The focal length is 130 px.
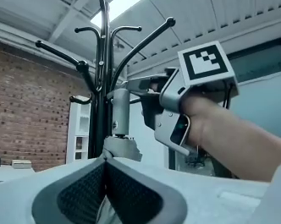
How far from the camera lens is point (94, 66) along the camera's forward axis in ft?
6.96

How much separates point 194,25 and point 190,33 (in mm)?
181

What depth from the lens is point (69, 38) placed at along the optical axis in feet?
5.74

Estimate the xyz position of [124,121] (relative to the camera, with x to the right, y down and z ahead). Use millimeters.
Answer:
(-30, 18, 238)

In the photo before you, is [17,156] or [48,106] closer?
[17,156]

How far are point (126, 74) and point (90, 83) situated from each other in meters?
2.80

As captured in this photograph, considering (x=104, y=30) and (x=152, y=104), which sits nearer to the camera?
(x=152, y=104)

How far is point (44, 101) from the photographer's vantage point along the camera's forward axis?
1.65 m

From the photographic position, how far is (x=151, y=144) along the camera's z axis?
2509 millimetres

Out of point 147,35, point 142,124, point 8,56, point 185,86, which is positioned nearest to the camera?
point 185,86

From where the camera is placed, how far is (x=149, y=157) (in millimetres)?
2476

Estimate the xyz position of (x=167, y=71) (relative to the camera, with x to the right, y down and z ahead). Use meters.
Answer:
(0.044, -0.064, 0.204)

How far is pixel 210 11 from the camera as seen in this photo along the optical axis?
5.084 ft

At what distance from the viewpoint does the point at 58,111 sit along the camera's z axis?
1850mm

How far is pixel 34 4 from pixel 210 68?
84.39 inches

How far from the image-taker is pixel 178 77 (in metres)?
0.18

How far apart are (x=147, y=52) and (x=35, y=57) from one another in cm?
214.3
